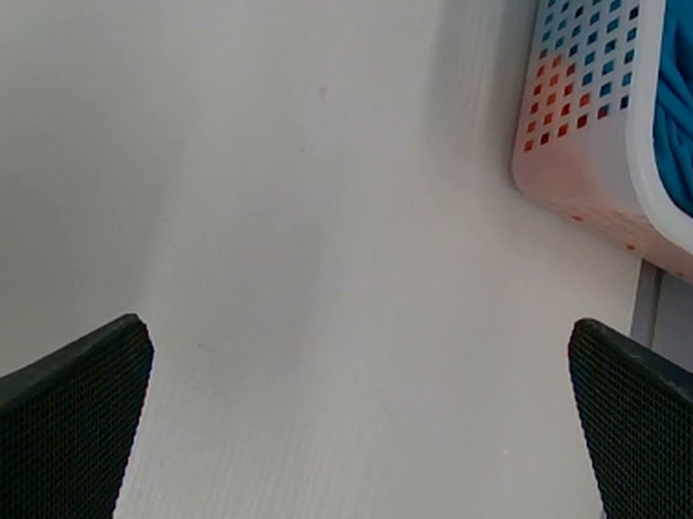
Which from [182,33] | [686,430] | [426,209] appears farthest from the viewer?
[426,209]

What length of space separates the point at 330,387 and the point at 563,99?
0.170m

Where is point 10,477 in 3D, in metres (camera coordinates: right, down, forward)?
(-0.043, 0.028, 0.094)

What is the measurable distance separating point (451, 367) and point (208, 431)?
124mm

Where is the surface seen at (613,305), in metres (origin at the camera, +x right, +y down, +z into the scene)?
(0.155, 0.027, 0.414)

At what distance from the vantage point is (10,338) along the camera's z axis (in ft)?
0.791

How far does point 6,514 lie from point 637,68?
10.15 inches

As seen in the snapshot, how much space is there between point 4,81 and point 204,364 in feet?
0.402

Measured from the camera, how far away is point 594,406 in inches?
5.17

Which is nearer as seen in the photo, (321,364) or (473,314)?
(321,364)

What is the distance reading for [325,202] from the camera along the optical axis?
1.021ft

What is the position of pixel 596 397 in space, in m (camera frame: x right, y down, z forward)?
(0.046, 0.025, 0.130)

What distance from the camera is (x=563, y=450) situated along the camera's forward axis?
0.383 m

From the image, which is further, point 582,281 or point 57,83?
point 582,281

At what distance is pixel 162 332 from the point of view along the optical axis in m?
0.269

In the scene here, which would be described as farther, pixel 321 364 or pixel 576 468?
pixel 576 468

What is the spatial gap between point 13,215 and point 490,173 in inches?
8.82

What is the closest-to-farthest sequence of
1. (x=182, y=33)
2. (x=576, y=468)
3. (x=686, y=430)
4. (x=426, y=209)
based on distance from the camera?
(x=686, y=430), (x=182, y=33), (x=426, y=209), (x=576, y=468)

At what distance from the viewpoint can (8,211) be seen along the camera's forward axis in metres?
0.243

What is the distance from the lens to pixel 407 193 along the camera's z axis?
0.336m

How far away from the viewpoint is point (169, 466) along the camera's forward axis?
0.878 ft

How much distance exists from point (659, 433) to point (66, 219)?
0.212 meters

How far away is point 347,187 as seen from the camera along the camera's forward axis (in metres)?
0.318
